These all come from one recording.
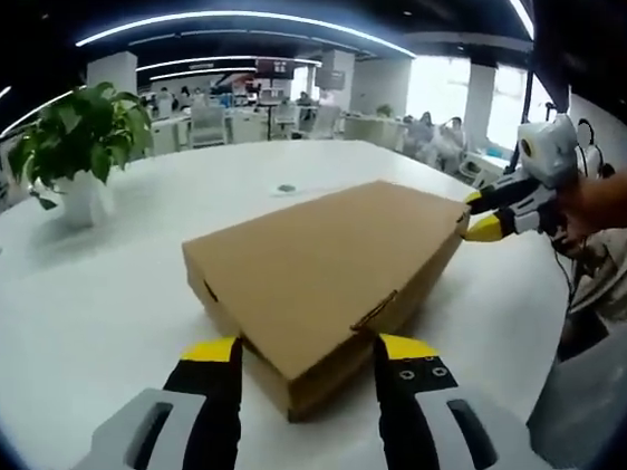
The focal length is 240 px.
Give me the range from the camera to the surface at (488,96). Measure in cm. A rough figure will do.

~311cm

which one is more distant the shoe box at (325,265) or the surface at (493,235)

The surface at (493,235)

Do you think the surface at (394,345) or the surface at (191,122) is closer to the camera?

The surface at (394,345)

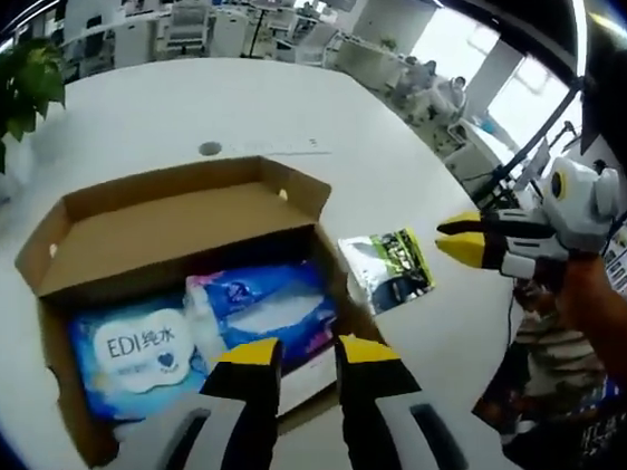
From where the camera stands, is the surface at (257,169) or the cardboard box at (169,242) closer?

The cardboard box at (169,242)

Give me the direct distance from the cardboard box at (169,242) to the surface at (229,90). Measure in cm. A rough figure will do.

~50cm

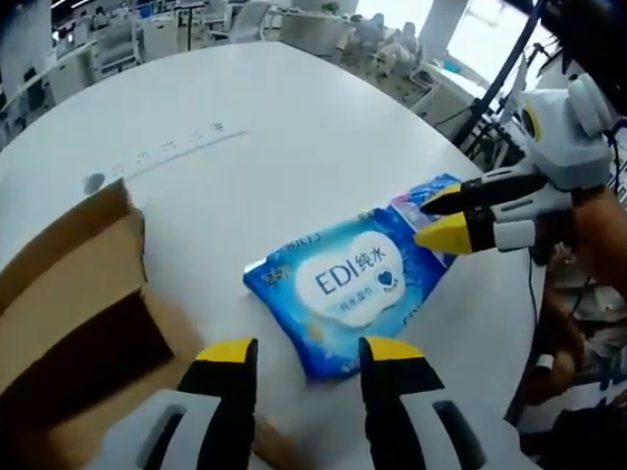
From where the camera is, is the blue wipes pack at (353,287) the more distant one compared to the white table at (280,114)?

No

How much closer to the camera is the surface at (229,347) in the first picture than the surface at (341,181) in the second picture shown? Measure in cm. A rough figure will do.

33cm

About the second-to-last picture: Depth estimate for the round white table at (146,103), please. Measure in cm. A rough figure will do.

~38cm

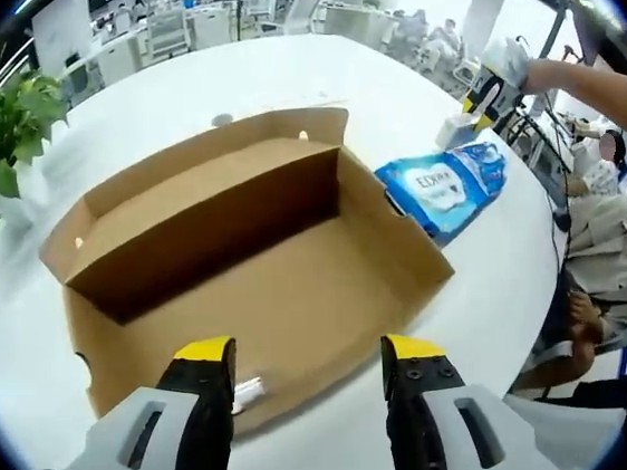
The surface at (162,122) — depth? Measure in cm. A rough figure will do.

~35cm

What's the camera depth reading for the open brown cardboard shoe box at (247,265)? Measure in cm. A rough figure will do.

~23cm

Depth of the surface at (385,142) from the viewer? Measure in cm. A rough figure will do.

~37cm

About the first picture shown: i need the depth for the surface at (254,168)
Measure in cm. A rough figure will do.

~66cm

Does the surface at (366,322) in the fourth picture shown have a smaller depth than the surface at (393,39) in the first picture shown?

Yes

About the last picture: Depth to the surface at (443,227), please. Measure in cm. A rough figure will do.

~25cm

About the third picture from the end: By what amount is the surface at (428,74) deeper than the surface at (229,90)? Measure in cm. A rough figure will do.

~247cm

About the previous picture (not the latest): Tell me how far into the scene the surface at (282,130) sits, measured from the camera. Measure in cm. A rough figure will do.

~35cm

